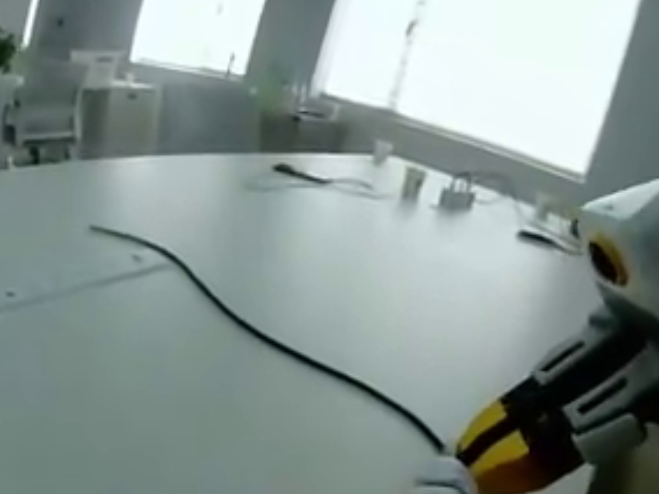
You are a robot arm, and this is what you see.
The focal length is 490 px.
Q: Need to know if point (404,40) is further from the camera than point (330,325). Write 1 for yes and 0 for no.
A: 1
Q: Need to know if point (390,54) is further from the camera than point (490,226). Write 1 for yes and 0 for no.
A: 1
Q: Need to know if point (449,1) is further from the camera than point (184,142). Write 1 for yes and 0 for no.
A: 1
